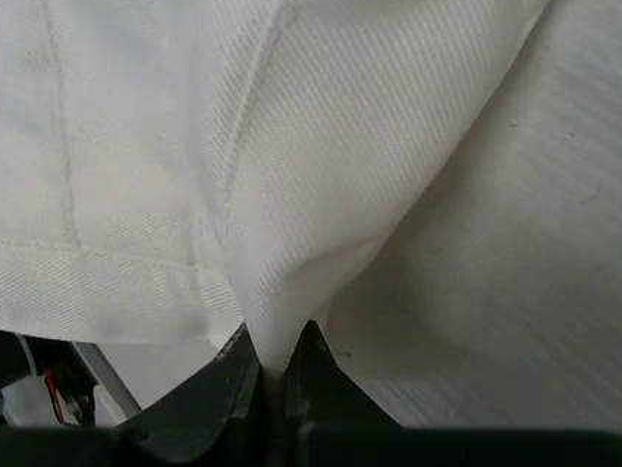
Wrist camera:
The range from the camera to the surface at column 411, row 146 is 10.5 centimeters.
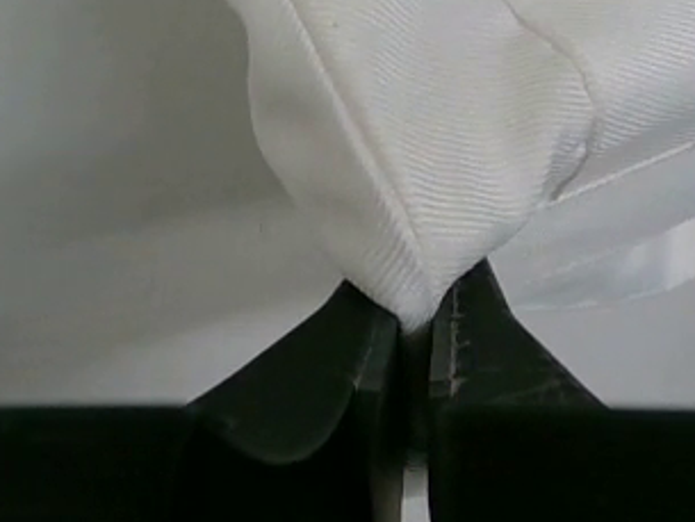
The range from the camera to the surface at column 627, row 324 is 39.2 centimeters.
